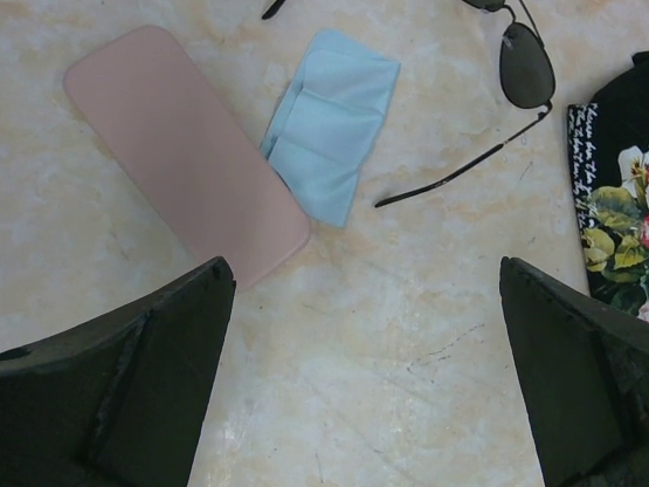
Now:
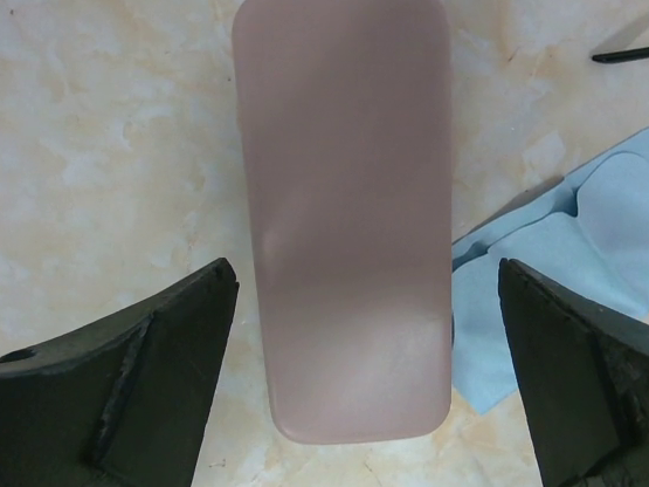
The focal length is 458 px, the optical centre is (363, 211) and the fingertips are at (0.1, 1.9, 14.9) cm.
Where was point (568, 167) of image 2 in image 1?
[291, 74]
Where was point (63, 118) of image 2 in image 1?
out of view
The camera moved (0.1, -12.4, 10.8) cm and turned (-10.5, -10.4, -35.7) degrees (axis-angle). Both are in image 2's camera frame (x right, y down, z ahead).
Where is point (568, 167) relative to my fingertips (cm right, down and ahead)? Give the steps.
In image 1: (291, 74)
Lens distortion: small
Corrected for the turn = (291, 74) rotated by (10.5, 10.4, 35.7) degrees = (495, -12)
Parallax in y = -12 − 167 = -179 px
Pixels from centre = -12 − 211 = -223 px
Depth = (focal length × move down − pixels from centre × move ahead) ÷ parallax = (458 × (-12.4) − (-223) × 10.8) ÷ (-179) = (-5679.2 − (-2408.4)) ÷ (-179) = -3270.8 ÷ (-179) = 18.3 cm
Right of the camera = (x − centre x) × depth ÷ focal length = (568 − 363) × 18.3 ÷ 458 = 8.2 cm
Down from the camera = (y − centre y) × depth ÷ focal length = (167 − 211) × 18.3 ÷ 458 = -1.8 cm
Offset = (right, down, depth) − fingertips = (8.2, -1.8, 18.3) − (0.1, 1.9, 14.9) = (8.1, -3.7, 3.4) cm
If I closed now, would that point be between the fingertips? no
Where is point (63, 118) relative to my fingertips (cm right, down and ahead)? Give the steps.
In image 1: out of view, so can't triangulate
Estimated depth ≈ 16.9 cm
Right of the camera = (x − centre x) × depth ÷ focal length = (63 − 363) × 16.9 ÷ 458 = -11.1 cm
Down from the camera = (y − centre y) × depth ÷ focal length = (118 − 211) × 16.9 ÷ 458 = -3.4 cm
Offset = (right, down, depth) − fingertips = (-11.1, -3.4, 16.9) − (0.1, 1.9, 14.9) = (-11.2, -5.3, 2.0) cm
If I closed now, would that point be between the fingertips? no
